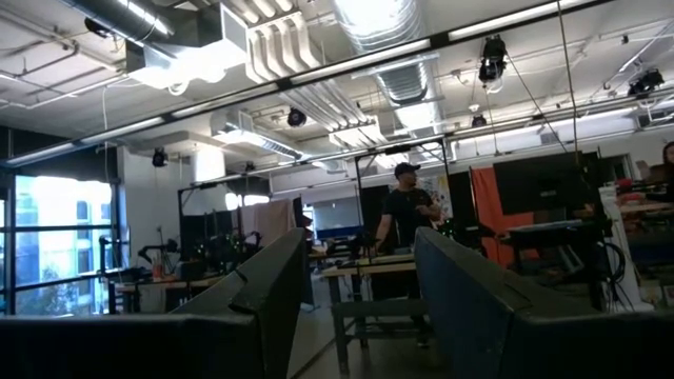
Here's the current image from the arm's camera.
Can you tell how far the spot at pixel (493, 185) is from the camera?
A) 2.92 m
B) 6.39 m
Answer:
A)
Find the distance between the spot at pixel (464, 56) and the camera.
A) 1.06 m
B) 1.90 m
C) 3.40 m
Answer:
C)
Tell me the distance between the spot at pixel (493, 185) and the spot at pixel (28, 133).
A) 5.16 m
B) 9.69 m
C) 2.75 m
D) 18.22 m
Answer:
A)
closest to cam between the spot at pixel (138, 199) and the spot at pixel (410, 107)?
A) the spot at pixel (410, 107)
B) the spot at pixel (138, 199)
Answer:
A)
depth of the spot at pixel (298, 78)
A) 1.54 m
B) 2.54 m
Answer:
B)
Which one is closer to the lens, the spot at pixel (28, 133) or the spot at pixel (459, 214), in this image?
A) the spot at pixel (28, 133)
B) the spot at pixel (459, 214)
Answer:
B)
